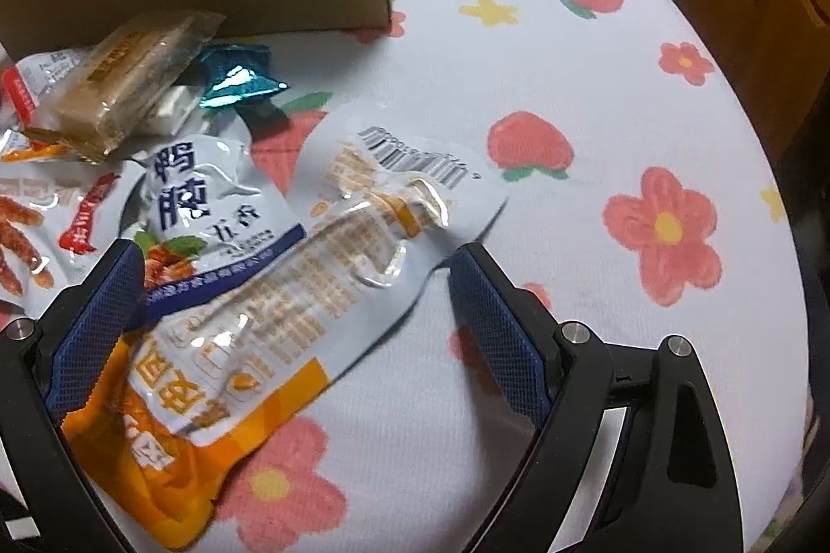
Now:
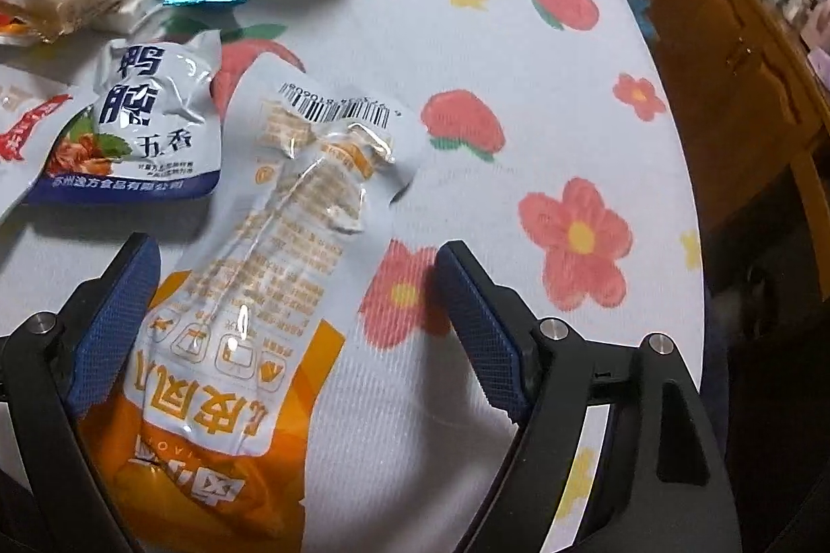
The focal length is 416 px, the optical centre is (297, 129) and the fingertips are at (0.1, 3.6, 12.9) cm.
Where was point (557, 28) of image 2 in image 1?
[589, 18]
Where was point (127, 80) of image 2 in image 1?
[171, 182]
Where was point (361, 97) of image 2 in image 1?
[422, 147]
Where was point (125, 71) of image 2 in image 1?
[164, 175]
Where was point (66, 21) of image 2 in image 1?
[108, 137]
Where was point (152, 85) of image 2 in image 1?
[197, 177]
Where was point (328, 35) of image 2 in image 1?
[374, 90]
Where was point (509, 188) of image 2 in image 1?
[589, 200]
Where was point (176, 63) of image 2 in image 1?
[209, 149]
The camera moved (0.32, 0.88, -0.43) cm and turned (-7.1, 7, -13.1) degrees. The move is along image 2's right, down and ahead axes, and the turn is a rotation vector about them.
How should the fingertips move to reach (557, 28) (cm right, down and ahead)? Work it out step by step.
Same point in image 1: (589, 18)
Lens distortion: too large to triangulate
Estimated depth ~ 19.7 cm
Right of the camera ~ 14.7 cm
Down from the camera ~ -5.7 cm
Offset = (right, down, depth) - fingertips = (14.7, -5.7, 19.7) - (0.1, 3.6, 12.9) = (14.6, -9.3, 6.8) cm
Would closing now pinch that exact spot? no
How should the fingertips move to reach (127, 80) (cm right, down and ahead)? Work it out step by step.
Same point in image 1: (171, 182)
Lens distortion: too large to triangulate
Estimated depth ~ 13.6 cm
Right of the camera ~ -6.0 cm
Down from the camera ~ -1.7 cm
Offset = (right, down, depth) - fingertips = (-6.0, -1.7, 13.6) - (0.1, 3.6, 12.9) = (-6.1, -5.3, 0.7) cm
Would closing now pinch that exact spot? no
